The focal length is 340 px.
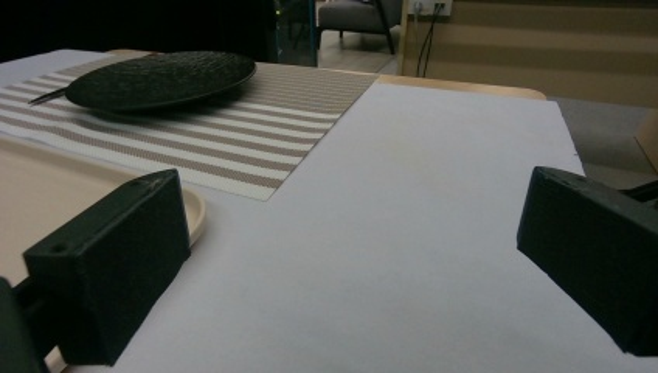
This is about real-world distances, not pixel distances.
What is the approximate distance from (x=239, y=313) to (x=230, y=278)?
0.074 ft

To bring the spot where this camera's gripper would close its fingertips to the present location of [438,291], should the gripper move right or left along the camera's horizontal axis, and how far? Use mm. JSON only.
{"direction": "right", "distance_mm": 45}

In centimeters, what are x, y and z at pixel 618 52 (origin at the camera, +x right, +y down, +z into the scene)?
(105.2, -48.6, 121.7)

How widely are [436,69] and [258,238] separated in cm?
146.2

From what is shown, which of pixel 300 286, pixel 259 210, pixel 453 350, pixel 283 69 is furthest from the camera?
pixel 283 69

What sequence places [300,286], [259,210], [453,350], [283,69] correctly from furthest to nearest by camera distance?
[283,69], [259,210], [300,286], [453,350]

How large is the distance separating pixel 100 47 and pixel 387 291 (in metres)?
1.213

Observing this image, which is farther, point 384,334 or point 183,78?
point 183,78

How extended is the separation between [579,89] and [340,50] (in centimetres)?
241.9

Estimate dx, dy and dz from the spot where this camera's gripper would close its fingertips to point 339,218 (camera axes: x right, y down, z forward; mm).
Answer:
(-2, 14, 102)

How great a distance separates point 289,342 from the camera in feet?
0.484

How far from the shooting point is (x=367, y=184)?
0.802ft

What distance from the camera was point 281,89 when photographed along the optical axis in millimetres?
409

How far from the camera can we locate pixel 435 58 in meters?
1.443

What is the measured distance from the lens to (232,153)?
283 mm

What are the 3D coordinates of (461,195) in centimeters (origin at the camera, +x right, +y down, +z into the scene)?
(9.1, 0.6, 23.0)

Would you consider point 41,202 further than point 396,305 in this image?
Yes

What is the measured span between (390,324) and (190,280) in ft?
0.343

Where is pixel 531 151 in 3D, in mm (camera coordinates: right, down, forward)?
(167, -28, 275)

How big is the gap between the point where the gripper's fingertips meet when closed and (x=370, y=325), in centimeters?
7.0

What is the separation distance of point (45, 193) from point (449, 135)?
31.8 cm

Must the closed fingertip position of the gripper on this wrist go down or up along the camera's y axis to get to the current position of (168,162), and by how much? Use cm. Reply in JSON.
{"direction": "up", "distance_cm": 2.6}

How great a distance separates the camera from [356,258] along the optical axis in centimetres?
18.6

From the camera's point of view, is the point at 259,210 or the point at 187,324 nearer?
the point at 187,324

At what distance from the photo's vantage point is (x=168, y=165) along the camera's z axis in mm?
271

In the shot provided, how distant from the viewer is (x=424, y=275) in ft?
0.572

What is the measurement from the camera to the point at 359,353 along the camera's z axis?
5.59 inches
